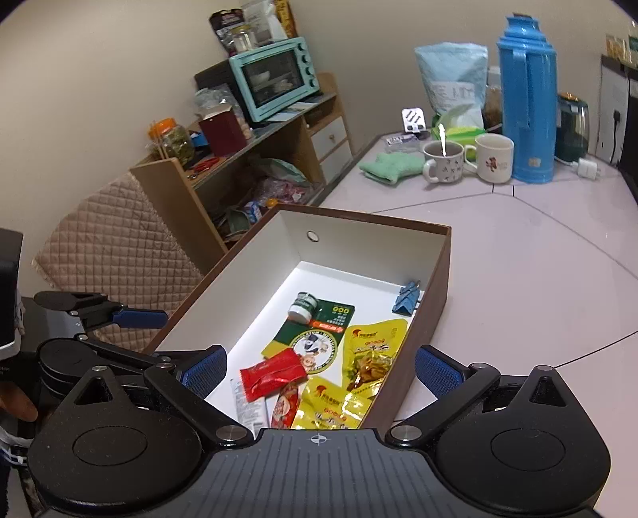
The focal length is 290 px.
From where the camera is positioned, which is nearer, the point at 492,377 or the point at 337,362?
the point at 492,377

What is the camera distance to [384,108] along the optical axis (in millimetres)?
1171

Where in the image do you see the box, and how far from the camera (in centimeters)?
[359,217], 35.1 centimeters

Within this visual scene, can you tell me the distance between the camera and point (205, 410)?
65 mm

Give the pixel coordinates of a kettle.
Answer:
(572, 124)

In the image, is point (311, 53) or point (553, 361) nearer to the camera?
point (553, 361)

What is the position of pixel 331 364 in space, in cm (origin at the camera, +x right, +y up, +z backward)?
(1.6, -10.6, -34.5)

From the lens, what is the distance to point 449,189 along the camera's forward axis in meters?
0.529

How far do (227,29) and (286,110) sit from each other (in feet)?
1.845

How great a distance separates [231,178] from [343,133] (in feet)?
1.903

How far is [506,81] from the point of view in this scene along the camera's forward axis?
38.2 cm

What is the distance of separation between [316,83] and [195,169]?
0.731m

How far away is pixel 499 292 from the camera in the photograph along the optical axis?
1.136 ft

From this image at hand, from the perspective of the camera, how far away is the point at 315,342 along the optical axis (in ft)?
1.220

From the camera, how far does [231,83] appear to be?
89.3 cm

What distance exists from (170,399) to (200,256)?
1.035 meters

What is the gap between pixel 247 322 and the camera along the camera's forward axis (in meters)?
0.415

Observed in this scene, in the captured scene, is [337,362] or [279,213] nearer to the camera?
[337,362]

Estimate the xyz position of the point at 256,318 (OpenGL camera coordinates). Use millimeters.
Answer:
(-91, -62, -427)
